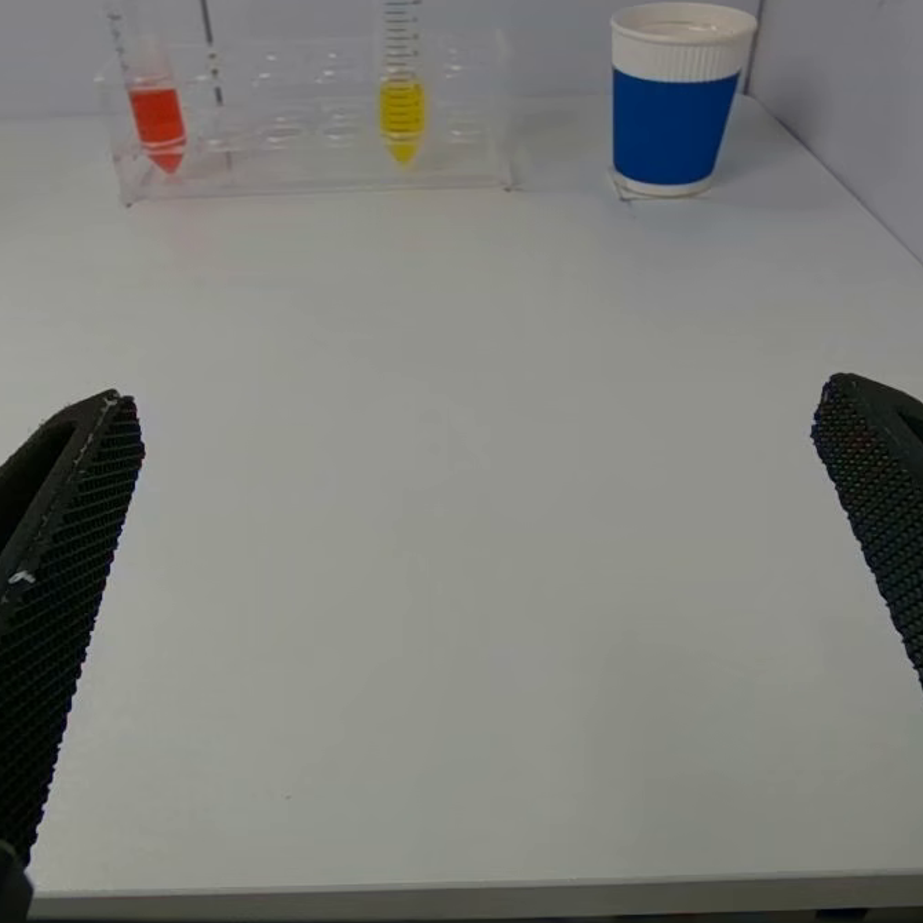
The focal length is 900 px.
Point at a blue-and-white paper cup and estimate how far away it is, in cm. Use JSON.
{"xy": [681, 42], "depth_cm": 45.7}
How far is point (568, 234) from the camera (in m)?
0.485
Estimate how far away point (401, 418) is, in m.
0.361
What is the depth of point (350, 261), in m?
0.470
